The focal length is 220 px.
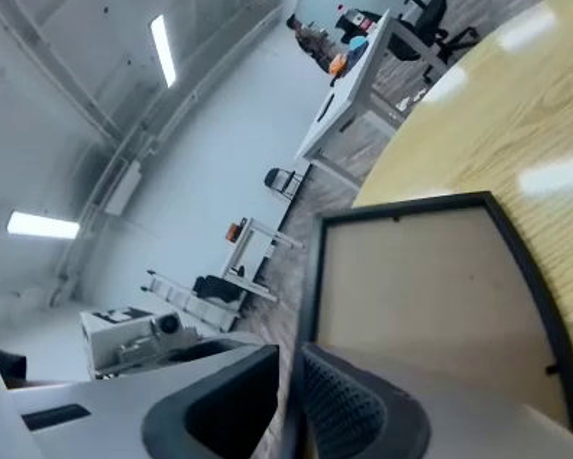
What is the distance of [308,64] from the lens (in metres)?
4.853

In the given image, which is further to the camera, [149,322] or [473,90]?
[473,90]

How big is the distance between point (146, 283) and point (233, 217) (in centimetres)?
212.0

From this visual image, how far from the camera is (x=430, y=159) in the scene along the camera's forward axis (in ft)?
0.817

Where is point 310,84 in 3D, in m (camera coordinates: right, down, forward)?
(0.571, -3.560, 4.825)

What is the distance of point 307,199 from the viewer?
12.371 ft

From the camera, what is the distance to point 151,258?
12.436 feet

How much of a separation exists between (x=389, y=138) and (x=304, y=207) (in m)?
1.917

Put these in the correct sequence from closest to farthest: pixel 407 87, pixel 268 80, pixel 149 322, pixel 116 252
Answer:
pixel 149 322, pixel 407 87, pixel 116 252, pixel 268 80

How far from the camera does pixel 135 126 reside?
2.884 meters

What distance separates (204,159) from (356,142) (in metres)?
2.954

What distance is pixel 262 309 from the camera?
306.3cm

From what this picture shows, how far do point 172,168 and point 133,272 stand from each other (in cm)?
216.8

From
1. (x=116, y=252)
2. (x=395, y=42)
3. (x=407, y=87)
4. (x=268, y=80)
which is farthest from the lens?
(x=268, y=80)

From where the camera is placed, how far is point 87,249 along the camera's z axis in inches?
130.56

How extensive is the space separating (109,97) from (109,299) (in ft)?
11.821

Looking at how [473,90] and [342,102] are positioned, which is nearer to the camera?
[473,90]

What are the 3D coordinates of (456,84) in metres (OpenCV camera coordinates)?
(0.252, -0.219, 0.243)

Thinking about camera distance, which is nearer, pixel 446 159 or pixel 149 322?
pixel 149 322

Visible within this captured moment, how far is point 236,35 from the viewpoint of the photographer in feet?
13.374

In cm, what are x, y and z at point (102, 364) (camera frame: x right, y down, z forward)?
(-13.9, 9.9, 11.8)

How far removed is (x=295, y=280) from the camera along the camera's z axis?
258.1 centimetres

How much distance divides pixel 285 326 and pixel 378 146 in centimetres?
214.3
